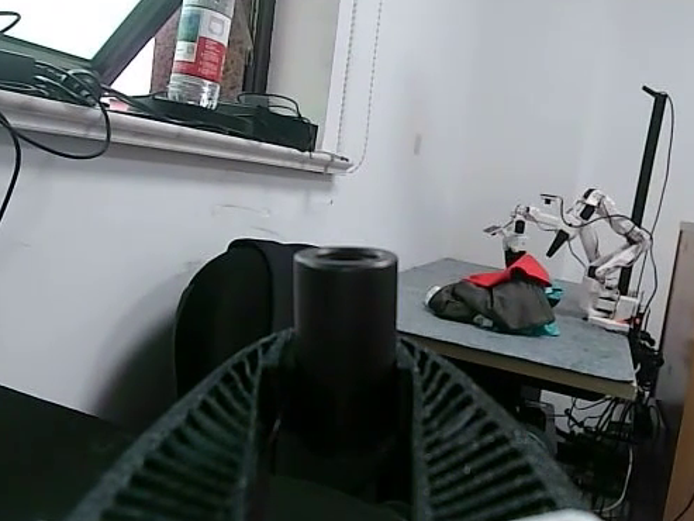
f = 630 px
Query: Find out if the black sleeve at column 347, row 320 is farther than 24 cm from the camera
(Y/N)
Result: N
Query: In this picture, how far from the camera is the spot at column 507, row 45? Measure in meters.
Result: 2.000 m
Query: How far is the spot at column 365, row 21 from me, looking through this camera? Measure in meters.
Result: 1.249 m
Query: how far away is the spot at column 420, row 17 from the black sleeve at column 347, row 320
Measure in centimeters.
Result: 153.9 cm
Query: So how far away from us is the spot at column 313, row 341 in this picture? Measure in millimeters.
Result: 122 mm
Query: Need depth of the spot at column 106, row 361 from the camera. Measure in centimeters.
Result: 77.0 cm
